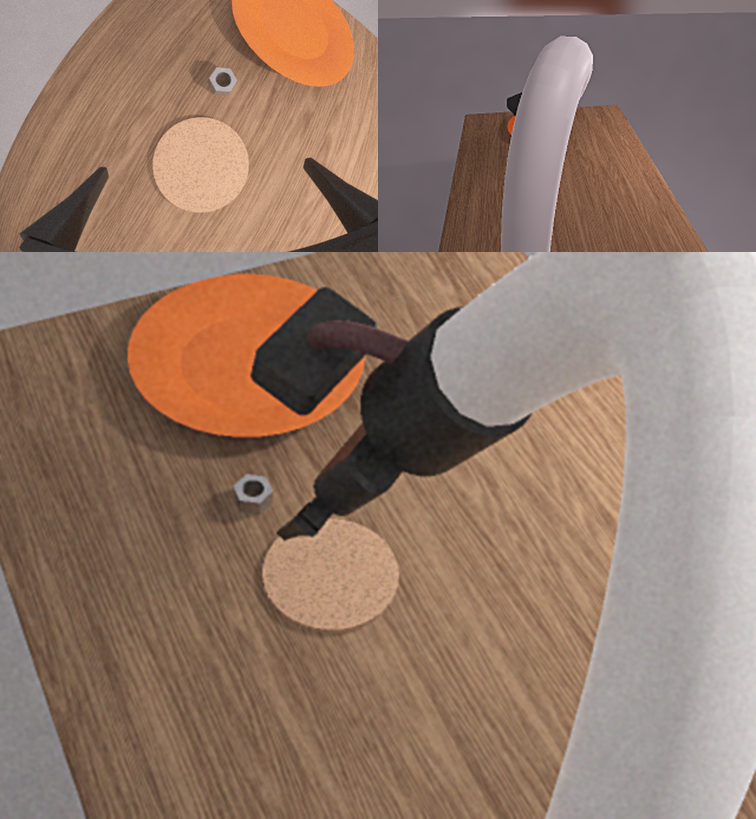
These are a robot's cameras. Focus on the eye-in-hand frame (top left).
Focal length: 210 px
how far the coaster from gripper fingers
(in meters) Number only. Answer: 0.108
How much should the hand move in the plane normal to the approach direction to point right at the plate, in meters? Number only. Positive means right and up. Answer: +0.131, +0.086
Would moving the gripper 0.11 m in its pointing direction leave it still before the plate? True or false? Answer: True
